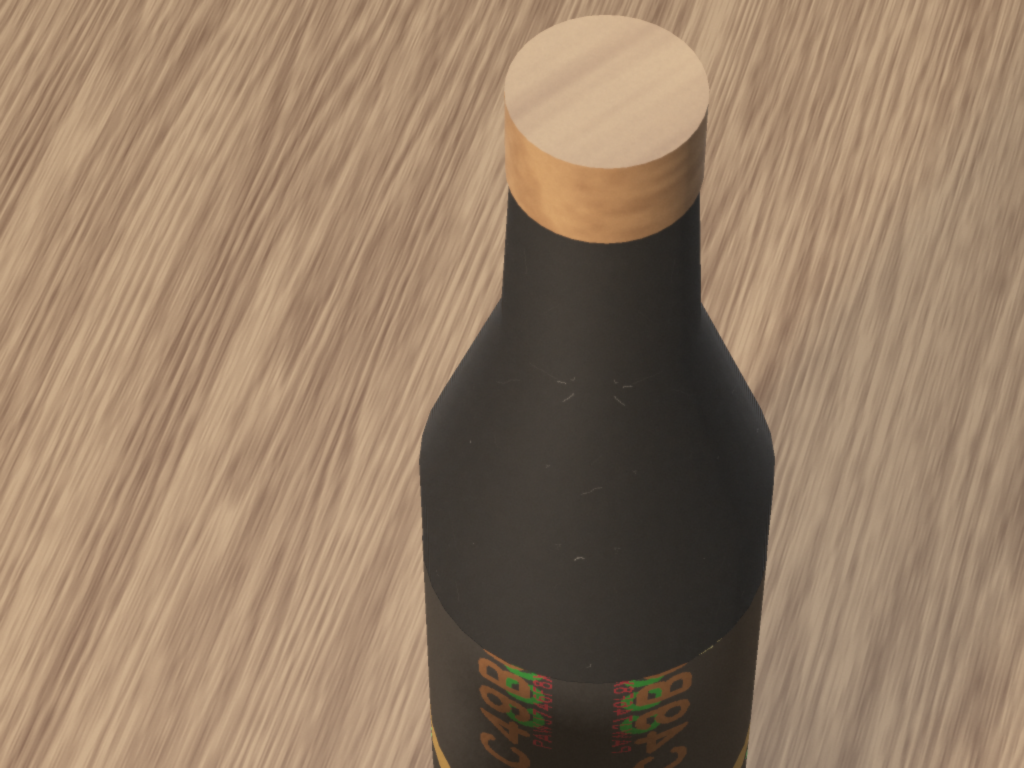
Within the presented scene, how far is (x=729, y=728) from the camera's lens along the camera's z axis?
600 mm

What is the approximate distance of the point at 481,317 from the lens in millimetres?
756

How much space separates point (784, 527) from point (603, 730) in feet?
0.506

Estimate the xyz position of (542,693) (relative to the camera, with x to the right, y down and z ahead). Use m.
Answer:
(0.005, 0.053, 0.569)

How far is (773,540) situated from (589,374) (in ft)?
0.686

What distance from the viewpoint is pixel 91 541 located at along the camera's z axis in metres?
0.720

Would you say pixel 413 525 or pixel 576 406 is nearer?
pixel 576 406

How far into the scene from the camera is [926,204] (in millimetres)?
776

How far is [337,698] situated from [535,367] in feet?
0.625

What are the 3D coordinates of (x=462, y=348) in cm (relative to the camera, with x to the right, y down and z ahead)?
(-1.1, -0.8, 75.1)

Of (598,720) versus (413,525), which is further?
(413,525)

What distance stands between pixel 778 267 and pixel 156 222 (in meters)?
0.144

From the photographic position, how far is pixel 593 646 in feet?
1.820

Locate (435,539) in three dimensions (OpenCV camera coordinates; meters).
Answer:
(-0.013, 0.026, 0.561)

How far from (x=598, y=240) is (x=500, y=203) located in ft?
0.933

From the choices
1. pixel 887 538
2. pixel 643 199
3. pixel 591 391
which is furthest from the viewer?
pixel 887 538

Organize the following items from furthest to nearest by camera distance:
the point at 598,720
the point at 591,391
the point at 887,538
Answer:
the point at 887,538, the point at 598,720, the point at 591,391

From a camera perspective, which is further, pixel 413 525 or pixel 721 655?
pixel 413 525

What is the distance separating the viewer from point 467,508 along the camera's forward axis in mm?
547

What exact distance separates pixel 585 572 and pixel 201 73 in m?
0.293

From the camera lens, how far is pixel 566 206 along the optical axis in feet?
1.603

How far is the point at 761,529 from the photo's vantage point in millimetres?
559

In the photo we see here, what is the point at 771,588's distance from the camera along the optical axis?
0.712m
